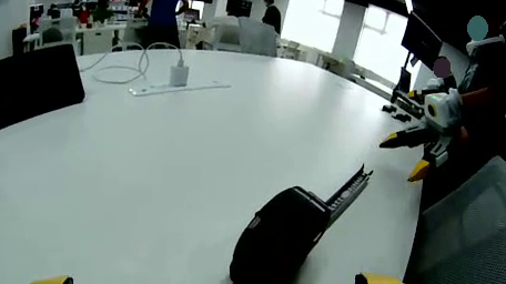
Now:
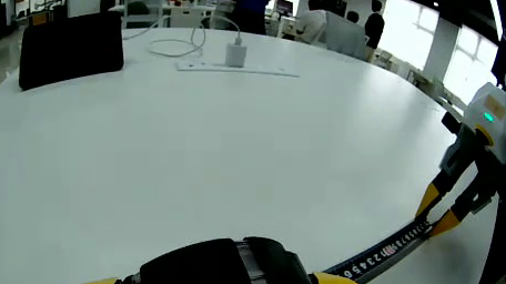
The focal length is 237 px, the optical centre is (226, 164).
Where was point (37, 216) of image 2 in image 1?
[93, 242]
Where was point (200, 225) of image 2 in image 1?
[225, 208]
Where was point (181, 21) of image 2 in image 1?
[94, 44]
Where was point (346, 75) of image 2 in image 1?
[267, 76]
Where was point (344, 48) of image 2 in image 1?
[255, 47]
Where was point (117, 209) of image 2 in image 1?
[161, 214]
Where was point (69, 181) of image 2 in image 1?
[104, 205]
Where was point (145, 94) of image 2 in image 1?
[122, 122]
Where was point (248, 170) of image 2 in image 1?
[234, 166]
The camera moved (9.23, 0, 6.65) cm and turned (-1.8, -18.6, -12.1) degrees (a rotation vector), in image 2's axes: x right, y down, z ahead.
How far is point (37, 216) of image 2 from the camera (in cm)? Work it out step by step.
In image 1: (93, 242)
Lens distortion: too large to triangulate
Depth: about 15.1 cm
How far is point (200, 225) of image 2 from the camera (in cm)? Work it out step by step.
In image 1: (225, 208)
Lens distortion: small
Corrected for the turn = (225, 208) rotated by (1.8, 18.6, 12.1) degrees = (295, 209)
Shift in x = 295 - 200 = 95 px
Pixels from centre = 295 - 226 = 69 px
Depth = (focal length * move right - pixels from centre * move ahead) / shift = (237 * 9.23 - 69 * 6.65) / 95 = (2187.51 - 458.85) / 95 = 1728.66 / 95 = 18.2 cm
